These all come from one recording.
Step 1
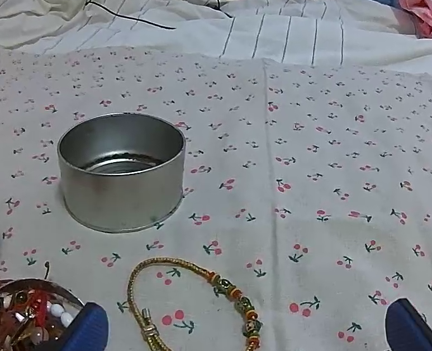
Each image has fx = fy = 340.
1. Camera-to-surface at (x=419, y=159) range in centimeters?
32.0 cm
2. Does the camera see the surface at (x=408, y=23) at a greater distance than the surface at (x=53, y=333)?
yes
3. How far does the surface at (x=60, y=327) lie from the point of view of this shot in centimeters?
16.5 cm
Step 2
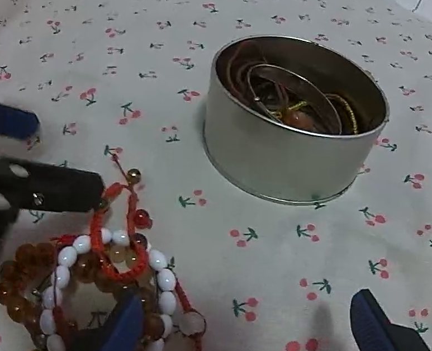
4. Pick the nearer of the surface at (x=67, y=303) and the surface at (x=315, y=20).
the surface at (x=67, y=303)
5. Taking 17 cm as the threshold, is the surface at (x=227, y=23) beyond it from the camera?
yes
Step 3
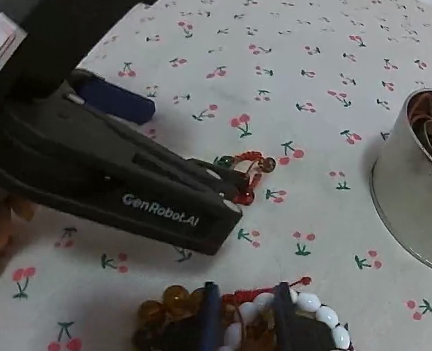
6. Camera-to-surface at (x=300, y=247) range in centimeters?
15.1 cm
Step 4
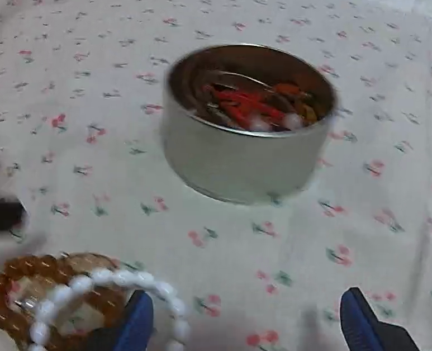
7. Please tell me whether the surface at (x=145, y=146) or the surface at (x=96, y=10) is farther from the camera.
the surface at (x=96, y=10)
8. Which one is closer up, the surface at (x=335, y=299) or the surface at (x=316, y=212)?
the surface at (x=335, y=299)
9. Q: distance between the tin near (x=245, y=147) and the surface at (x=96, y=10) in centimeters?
30.7 cm
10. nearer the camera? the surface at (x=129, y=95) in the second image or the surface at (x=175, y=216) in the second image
the surface at (x=175, y=216) in the second image
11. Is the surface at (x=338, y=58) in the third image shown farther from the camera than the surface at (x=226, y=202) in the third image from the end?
yes
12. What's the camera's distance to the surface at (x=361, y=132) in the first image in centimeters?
36.8 cm
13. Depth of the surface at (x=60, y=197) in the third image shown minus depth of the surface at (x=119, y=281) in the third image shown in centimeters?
-5.4 cm
